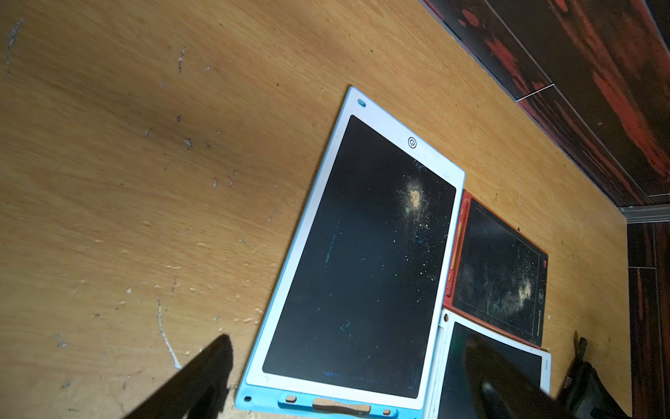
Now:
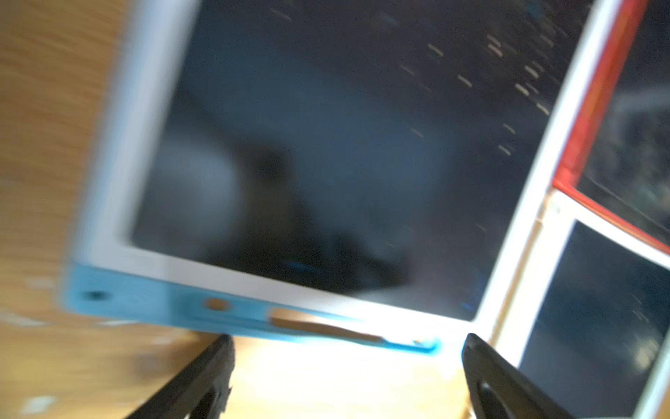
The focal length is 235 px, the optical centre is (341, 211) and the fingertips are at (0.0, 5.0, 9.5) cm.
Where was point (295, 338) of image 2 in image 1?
[324, 415]
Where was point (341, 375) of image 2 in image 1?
out of view
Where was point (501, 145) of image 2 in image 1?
[414, 298]
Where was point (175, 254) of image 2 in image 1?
[279, 374]
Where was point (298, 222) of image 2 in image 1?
[329, 350]
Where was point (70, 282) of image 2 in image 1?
[240, 393]
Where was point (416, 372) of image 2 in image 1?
out of view
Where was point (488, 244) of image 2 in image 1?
[417, 351]
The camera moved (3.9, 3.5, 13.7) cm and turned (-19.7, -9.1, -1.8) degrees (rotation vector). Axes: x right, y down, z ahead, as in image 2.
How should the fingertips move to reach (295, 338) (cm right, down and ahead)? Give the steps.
In image 1: (324, 415)
Lens distortion: small
With the camera's turn undone = (324, 415) rotated by (19.7, 9.1, 1.8) degrees = (357, 302)
Shift in x = 357 − 295 = 62 px
Pixels from centre = 357 − 341 = 16 px
Depth = (focal length × move right − pixels from centre × move ahead) ÷ shift = (235 × 3.9 − 16 × 13.7) ÷ 62 = (916.5 − 219.2) ÷ 62 = 697.3 ÷ 62 = 11.2 cm
Right of the camera ≈ -2.2 cm
Down from the camera ≈ 5.7 cm
Offset = (right, down, depth) − fingertips = (-2.2, 5.7, 11.2) − (0.0, 5.0, 9.5) = (-2.2, 0.7, 1.7) cm
Between the fingers? maybe
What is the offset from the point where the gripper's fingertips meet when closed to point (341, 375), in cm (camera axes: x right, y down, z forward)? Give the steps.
In image 1: out of view, so can't triangulate
Depth ≈ 11.5 cm
Right of the camera ≈ 0.0 cm
Down from the camera ≈ 7.6 cm
Offset = (right, down, depth) − fingertips = (0.0, 7.6, 11.5) − (0.0, 5.0, 9.5) = (0.0, 2.6, 2.0) cm
Between the fingers? no
